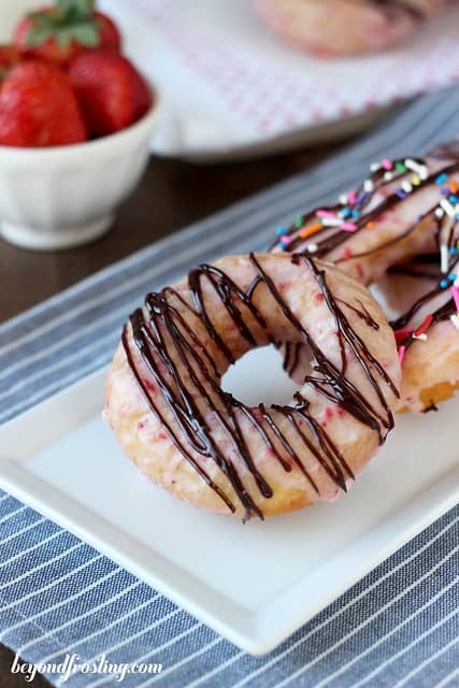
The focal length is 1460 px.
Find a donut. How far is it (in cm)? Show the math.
Pixel: (233, 430)
Edge pixels: (106, 419), (395, 353)
Size in the image = sqrt((395 - 106)^2 + (419 - 353)^2) = 296 px
Physical size ≈ 8.3 cm
Distance from the camera = focal length * physical size / size in the image = 1460 * 8.3 / 296 = 40.9 cm
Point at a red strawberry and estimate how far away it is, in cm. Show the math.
Pixel: (109, 91)
Edge pixels: (86, 53), (129, 125)
Size in the image = sqrt((129 - 86)^2 + (125 - 53)^2) = 84 px
Physical size ≈ 3.2 cm
Distance from the camera = focal length * physical size / size in the image = 1460 * 3.2 / 84 = 55.6 cm
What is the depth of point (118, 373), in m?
0.421
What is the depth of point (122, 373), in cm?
42.0
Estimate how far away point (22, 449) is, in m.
0.436
